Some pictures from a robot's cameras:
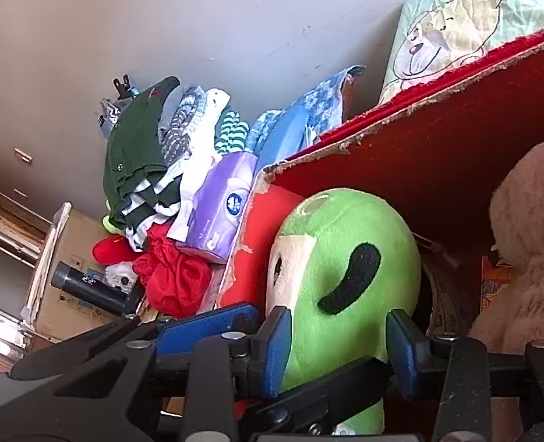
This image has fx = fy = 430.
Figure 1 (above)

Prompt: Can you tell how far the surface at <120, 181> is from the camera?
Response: 70.5 cm

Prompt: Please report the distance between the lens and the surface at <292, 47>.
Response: 69.2 cm

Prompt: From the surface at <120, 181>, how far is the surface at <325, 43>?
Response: 40.8 cm

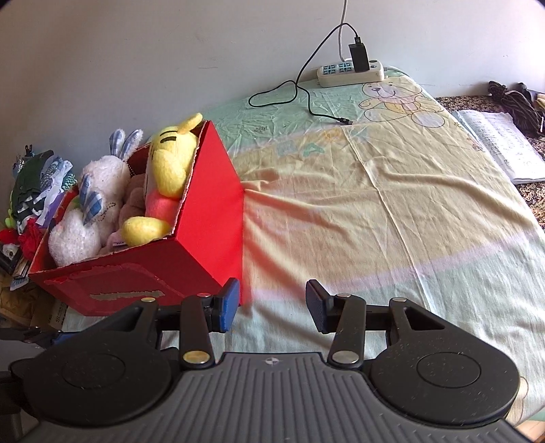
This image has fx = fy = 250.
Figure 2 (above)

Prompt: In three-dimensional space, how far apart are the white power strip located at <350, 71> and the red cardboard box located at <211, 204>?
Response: 50.0 cm

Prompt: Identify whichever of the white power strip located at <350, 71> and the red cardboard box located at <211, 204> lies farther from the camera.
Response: The white power strip

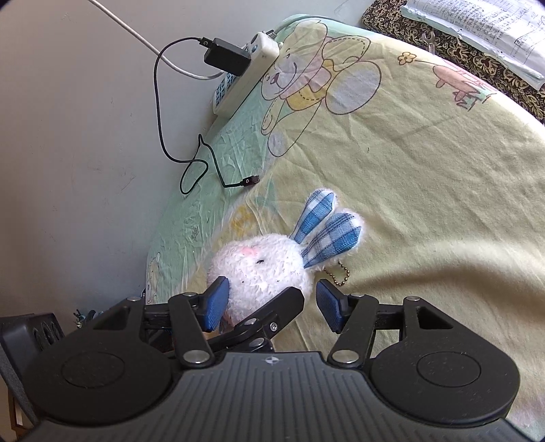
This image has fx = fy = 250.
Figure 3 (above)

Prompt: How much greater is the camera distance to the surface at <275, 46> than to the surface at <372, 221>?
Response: 17.6 cm

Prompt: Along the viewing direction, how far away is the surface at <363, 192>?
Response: 17.3 cm

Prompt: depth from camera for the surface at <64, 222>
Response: 56.1 cm

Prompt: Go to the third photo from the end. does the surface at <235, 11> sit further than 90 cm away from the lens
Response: No

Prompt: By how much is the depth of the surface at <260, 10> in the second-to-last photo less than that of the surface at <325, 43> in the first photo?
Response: 19.1 cm

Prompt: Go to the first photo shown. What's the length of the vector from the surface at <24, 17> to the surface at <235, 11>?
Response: 54.2 cm

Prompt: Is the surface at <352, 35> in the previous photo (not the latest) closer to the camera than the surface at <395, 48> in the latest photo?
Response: No

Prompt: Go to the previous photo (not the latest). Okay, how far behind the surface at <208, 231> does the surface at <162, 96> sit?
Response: 40.0 cm

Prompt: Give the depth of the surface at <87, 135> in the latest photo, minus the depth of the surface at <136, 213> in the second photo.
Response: 17.0 cm

